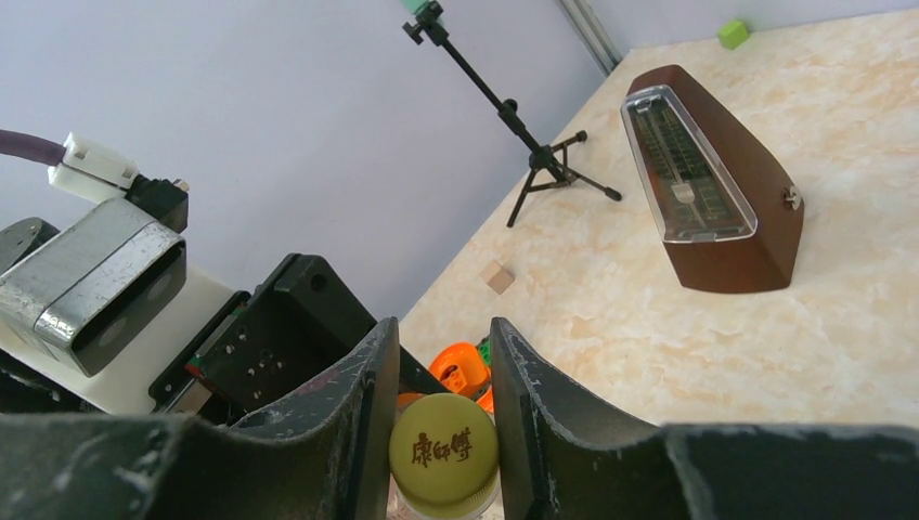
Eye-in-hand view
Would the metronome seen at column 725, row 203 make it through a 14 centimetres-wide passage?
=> Yes
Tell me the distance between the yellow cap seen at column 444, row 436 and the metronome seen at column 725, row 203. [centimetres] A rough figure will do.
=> Approximately 34 centimetres
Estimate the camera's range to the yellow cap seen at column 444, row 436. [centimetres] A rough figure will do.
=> Approximately 11 centimetres
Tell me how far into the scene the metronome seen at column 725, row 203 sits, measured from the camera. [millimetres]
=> Approximately 362 millimetres
